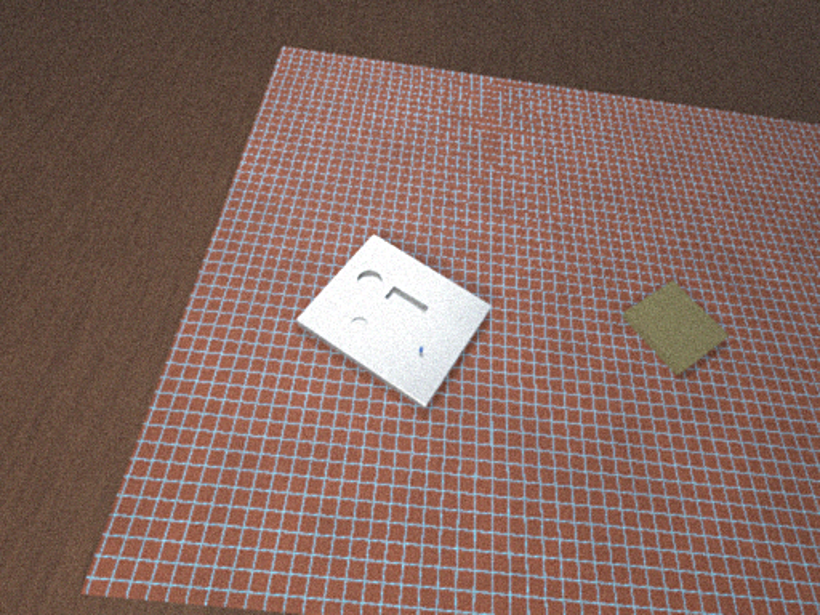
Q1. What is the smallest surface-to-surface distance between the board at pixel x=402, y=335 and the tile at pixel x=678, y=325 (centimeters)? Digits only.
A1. 16.8

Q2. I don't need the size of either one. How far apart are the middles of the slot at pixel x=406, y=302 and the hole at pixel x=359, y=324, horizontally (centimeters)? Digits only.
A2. 6.2

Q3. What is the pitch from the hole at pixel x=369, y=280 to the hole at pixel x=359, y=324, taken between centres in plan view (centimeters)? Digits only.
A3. 5.9

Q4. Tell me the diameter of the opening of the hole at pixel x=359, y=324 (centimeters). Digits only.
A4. 2.0

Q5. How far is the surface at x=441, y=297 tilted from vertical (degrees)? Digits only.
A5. 90

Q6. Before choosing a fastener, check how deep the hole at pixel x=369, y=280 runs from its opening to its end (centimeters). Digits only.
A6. 0.9

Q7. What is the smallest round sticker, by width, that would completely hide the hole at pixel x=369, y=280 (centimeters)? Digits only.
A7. 3.2

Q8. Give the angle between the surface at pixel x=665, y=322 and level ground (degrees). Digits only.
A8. 0

